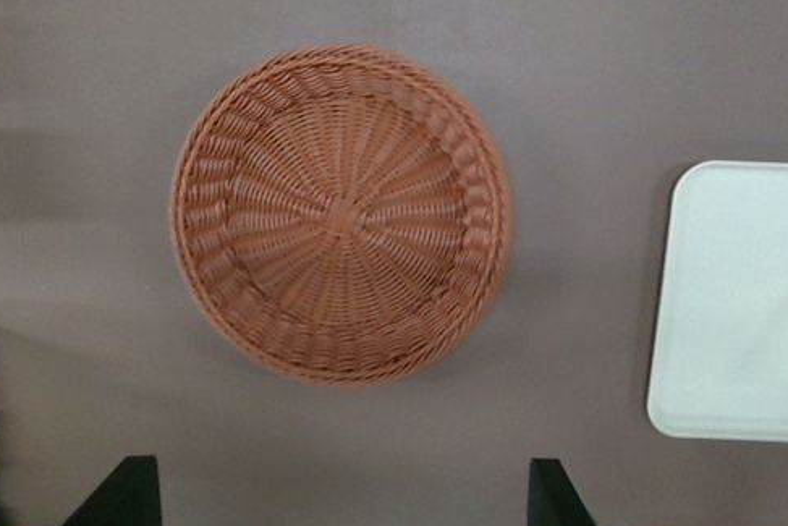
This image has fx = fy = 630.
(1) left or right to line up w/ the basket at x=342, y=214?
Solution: Pretty sure it's left.
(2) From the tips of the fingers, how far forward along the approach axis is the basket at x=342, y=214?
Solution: That'd be 42.2 centimeters.
